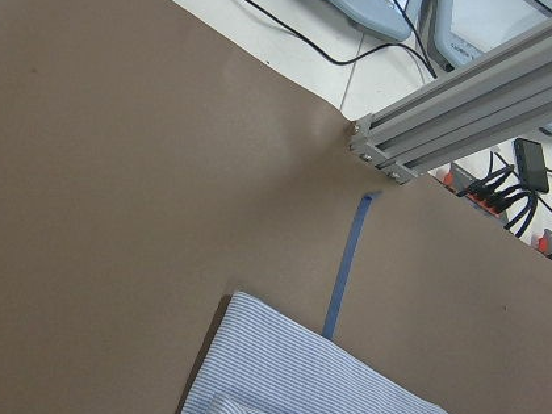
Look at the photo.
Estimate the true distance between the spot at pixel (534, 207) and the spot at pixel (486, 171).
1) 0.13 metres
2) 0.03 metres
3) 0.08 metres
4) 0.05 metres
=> 1)
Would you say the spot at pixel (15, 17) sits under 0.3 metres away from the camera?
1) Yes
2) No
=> 2)
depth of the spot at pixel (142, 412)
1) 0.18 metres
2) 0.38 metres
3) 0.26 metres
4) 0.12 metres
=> 2)
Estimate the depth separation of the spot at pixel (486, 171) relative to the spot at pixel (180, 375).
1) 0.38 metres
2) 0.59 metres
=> 1)
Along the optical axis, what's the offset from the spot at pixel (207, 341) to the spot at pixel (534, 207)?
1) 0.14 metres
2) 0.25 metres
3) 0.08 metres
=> 2)
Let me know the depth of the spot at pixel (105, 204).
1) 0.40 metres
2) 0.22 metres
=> 1)
